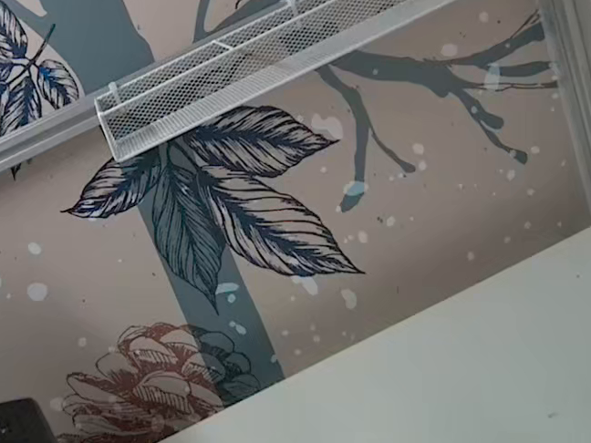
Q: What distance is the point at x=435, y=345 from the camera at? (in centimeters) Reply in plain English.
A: The point at x=435, y=345 lies at roughly 73.1 cm from the camera.
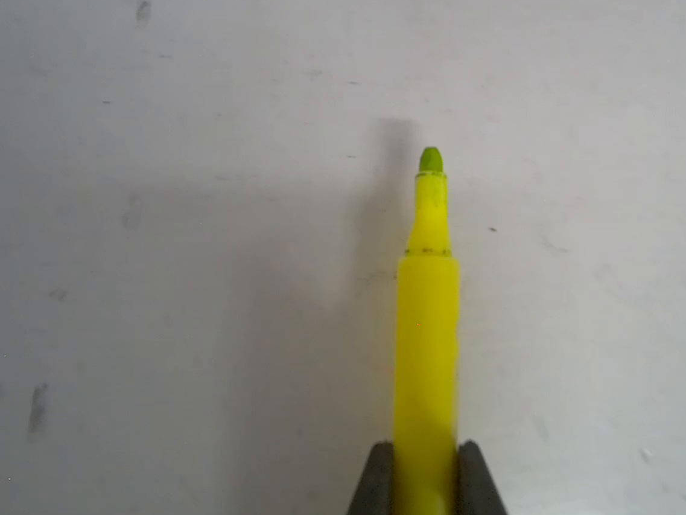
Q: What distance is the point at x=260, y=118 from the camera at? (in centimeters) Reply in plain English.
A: The point at x=260, y=118 lies at roughly 11.3 cm from the camera.
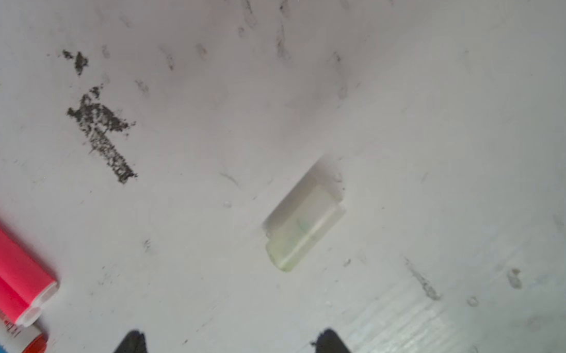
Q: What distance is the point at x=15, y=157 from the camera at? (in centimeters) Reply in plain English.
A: The point at x=15, y=157 lies at roughly 17.0 cm from the camera.
